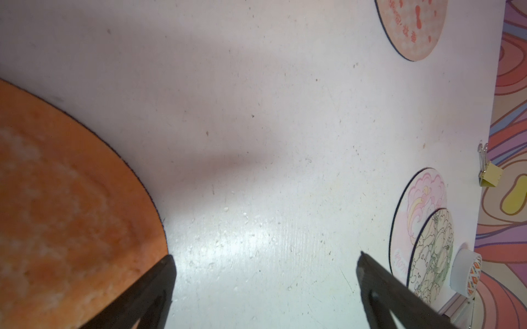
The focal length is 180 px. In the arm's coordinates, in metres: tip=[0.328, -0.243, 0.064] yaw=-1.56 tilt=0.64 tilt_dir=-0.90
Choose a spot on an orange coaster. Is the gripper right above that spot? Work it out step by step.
Orange coaster: pixel (412, 19)
Going straight down, the gripper lands at: (230, 228)
Gap right in the picture ~ 0.236 m
Gap up in the picture ~ 0.200 m
Picture right, in the arm's axes = (cos(yaw), sin(yaw)) = (cos(-1.56), sin(-1.56)) = (0.011, -1.000)
Picture up, in the arm's axes = (-sin(yaw), cos(yaw)) = (1.000, 0.011)
Move = gap right * picture right + gap up * picture up = 0.236 * (0.011, -1.000) + 0.200 * (1.000, 0.011) = (0.203, -0.234) m
New position = tip + move = (0.328, -0.243) + (0.203, -0.234) = (0.531, -0.477) m
Distance to move = sqrt(0.203**2 + (-0.234)**2) = 0.310 m
Lined up (within 0.02 m)? 0.310 >= 0.02, so no
